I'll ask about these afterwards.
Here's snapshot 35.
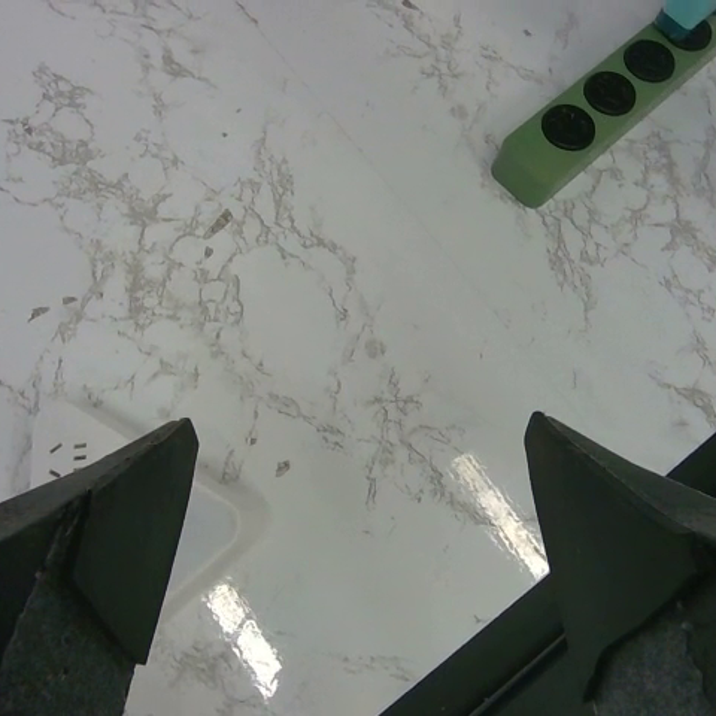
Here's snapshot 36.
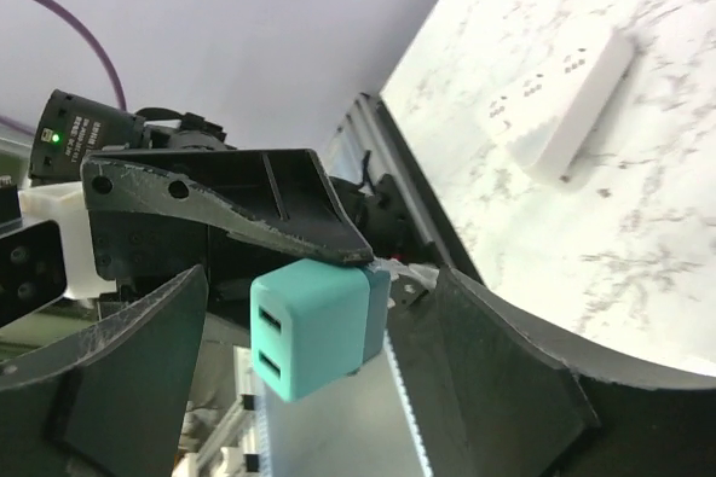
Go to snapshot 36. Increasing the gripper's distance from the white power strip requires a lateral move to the left.
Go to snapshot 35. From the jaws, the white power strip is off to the left as seen in the photo.
